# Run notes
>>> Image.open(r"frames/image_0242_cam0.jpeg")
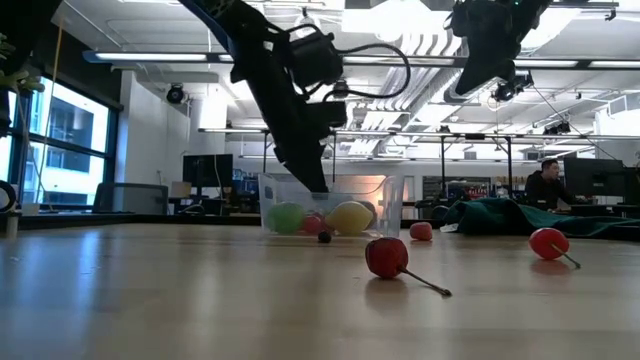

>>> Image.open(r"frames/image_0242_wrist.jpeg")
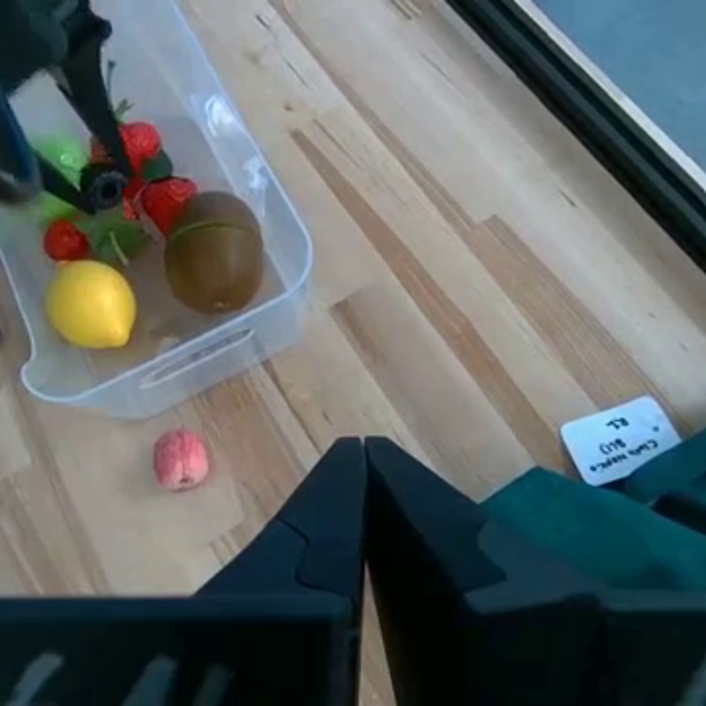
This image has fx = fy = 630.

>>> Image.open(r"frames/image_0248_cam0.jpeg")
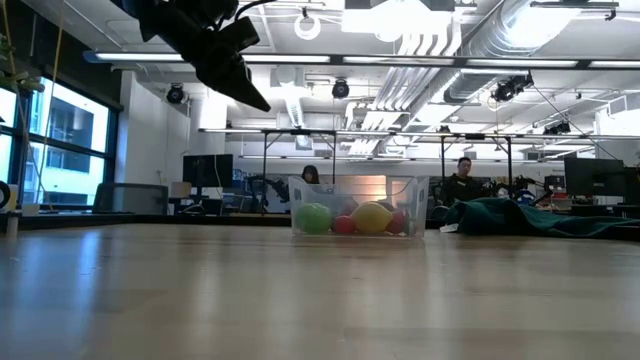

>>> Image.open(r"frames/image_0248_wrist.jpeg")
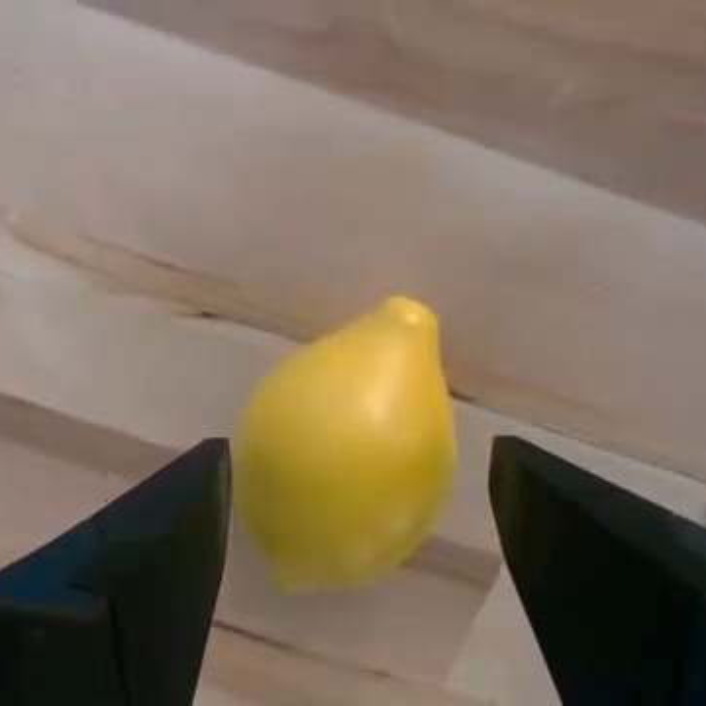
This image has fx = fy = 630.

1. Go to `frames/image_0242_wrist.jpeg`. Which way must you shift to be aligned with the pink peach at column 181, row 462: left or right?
For the pink peach at column 181, row 462, it's left.
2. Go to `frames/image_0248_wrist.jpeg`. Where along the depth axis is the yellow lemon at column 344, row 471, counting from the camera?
The camera is 4.6 in from the yellow lemon at column 344, row 471.
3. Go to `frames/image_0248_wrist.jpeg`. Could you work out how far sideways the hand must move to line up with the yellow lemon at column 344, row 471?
It comes to 0.1 in to the left.
